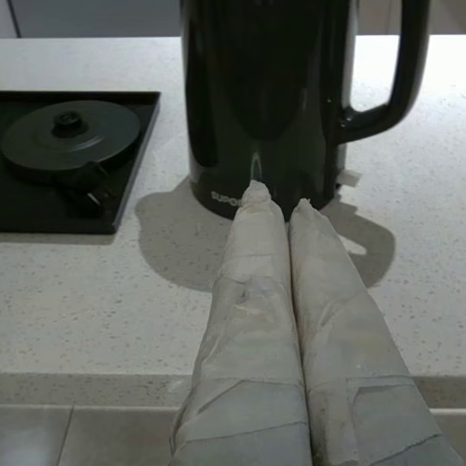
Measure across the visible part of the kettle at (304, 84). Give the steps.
True span ≈ 17.3 cm
Edge pixels: (184, 84), (420, 84)
Span in pixels = 420 − 184 = 236 px
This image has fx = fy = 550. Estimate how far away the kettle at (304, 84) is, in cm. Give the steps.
Distance from the camera = focal length × true span ÷ span in pixels = 550 × 17.3 ÷ 236 = 40.3 cm
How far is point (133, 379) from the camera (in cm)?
35.8
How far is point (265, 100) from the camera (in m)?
0.396
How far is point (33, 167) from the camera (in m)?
0.507
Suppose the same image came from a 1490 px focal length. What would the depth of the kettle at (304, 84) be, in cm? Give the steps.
Distance from the camera = focal length × true span ÷ span in pixels = 1490 × 17.3 ÷ 236 = 109.2 cm
